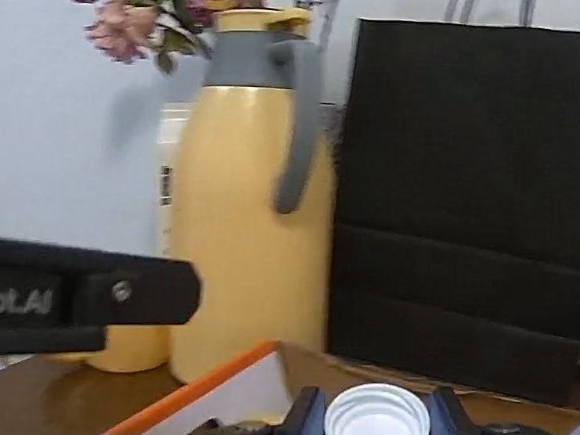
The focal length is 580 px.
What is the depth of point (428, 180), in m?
0.526
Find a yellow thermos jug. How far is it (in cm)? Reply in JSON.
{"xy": [251, 177], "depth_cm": 42.6}
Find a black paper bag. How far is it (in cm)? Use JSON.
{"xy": [473, 156], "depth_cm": 50.4}
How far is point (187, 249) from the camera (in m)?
0.452
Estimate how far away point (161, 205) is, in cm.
55.6
